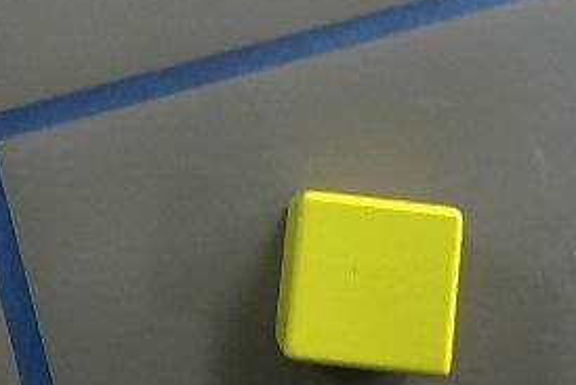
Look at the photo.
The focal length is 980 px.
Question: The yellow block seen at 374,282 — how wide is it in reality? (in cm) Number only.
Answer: 5.3

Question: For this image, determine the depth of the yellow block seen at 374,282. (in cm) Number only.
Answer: 28.6

